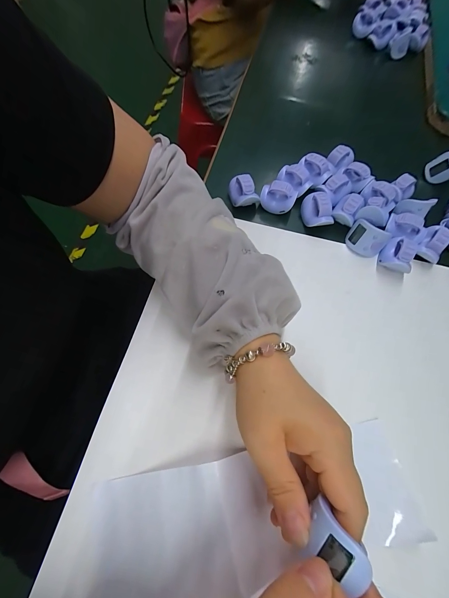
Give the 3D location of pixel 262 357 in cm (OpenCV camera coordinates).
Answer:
(2.7, 4.4, 18.8)

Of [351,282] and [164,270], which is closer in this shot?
[164,270]

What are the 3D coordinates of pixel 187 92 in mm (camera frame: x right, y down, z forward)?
(-123, -636, 841)

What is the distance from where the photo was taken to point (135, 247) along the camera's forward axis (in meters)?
0.25

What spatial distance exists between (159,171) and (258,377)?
7.44 inches

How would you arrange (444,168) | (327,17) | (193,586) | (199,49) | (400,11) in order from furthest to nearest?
(199,49) → (327,17) → (400,11) → (444,168) → (193,586)

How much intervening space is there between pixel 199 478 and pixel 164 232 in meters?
0.20

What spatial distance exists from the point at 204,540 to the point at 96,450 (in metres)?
0.11

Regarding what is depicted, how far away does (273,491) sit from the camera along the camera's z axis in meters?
0.15

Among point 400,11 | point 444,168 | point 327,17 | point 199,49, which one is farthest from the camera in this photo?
point 199,49

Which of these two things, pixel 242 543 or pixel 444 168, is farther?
pixel 444 168

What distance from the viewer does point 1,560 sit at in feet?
2.02

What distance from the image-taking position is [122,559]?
171 millimetres

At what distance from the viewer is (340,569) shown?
0.12 meters

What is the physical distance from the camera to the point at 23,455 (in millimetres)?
261

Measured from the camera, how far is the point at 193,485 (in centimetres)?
18.3

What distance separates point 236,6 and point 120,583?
3.203 ft

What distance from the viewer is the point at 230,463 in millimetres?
191

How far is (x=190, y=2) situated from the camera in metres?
0.67

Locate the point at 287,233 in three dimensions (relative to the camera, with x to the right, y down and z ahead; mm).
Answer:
(73, -76, 319)

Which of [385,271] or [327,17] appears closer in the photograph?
[385,271]

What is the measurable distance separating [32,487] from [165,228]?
1.098ft

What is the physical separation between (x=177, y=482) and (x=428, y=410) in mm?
333
